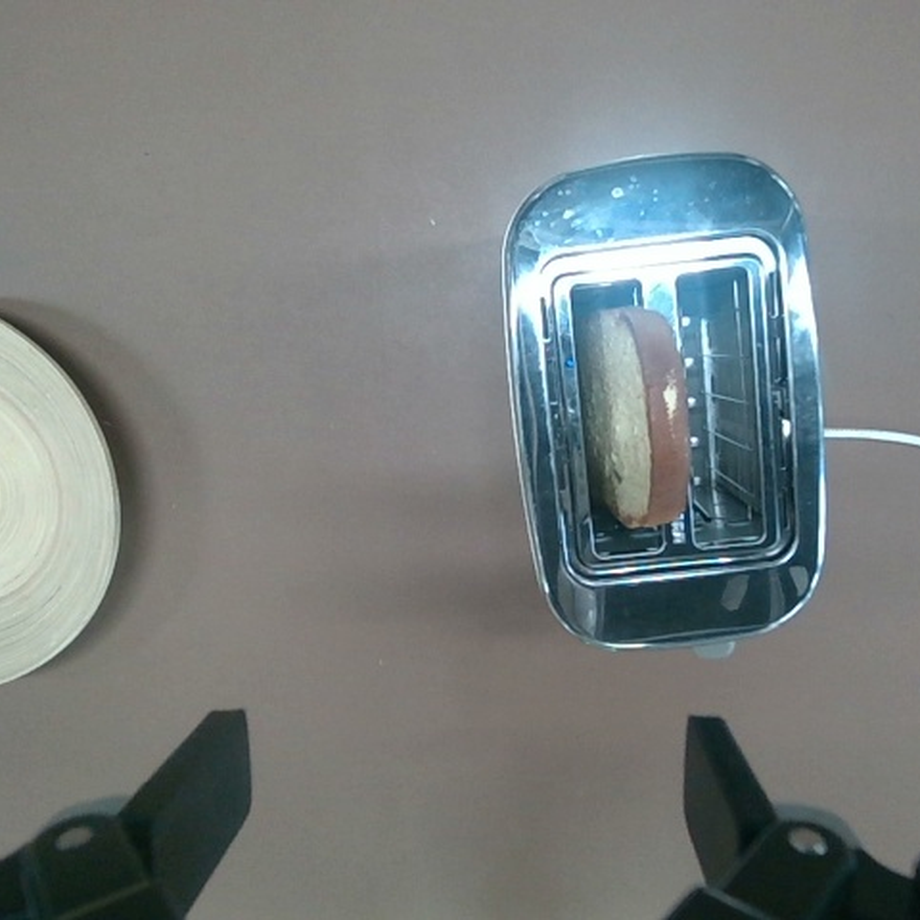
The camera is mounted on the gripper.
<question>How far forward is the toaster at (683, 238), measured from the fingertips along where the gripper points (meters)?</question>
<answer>Approximately 0.211 meters.</answer>
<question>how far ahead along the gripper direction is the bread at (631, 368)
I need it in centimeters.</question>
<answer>18.0 centimeters along the approach axis.</answer>
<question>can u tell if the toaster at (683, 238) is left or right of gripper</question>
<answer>I'd say right.</answer>
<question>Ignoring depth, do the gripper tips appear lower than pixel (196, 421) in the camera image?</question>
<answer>Yes.</answer>
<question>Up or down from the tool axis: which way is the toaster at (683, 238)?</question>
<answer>Move up.</answer>
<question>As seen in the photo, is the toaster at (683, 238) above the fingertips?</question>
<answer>Yes.</answer>
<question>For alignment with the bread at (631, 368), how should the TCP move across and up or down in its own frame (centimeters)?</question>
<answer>It's 6.1 centimeters to the right and 8.2 centimeters up in the gripper's frame.</answer>
